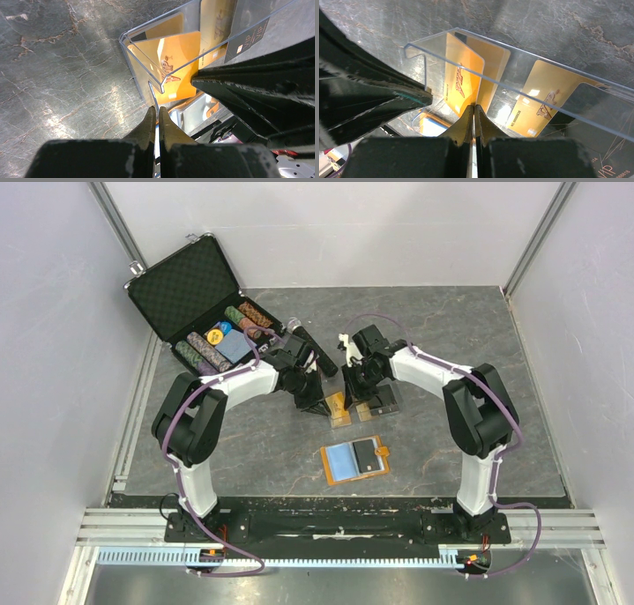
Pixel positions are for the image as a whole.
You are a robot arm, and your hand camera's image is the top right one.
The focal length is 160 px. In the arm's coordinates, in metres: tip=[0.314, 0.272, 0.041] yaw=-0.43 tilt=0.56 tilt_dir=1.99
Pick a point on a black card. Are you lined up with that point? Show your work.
Black card: at (601, 148)
Going straight down, the gripper lands at: (487, 91)
Gap right in the picture ≈ 0.116 m
Gap up in the picture ≈ -0.033 m
Picture right, in the arm's axes = (cos(yaw), sin(yaw)) = (cos(-0.43), sin(-0.43)) = (0.909, -0.417)
Picture up, in the arm's axes = (-sin(yaw), cos(yaw)) = (0.417, 0.909)
Move = gap right · picture right + gap up · picture up = 0.116 · (0.909, -0.417) + (-0.033) · (0.417, 0.909) = (0.092, -0.078) m
New position = tip + move = (0.314, 0.272) + (0.092, -0.078) = (0.406, 0.194) m
Distance to move = √(0.092² + (-0.078)²) = 0.121 m
Lined up (within 0.02 m)? 0.121 ≥ 0.02, so no
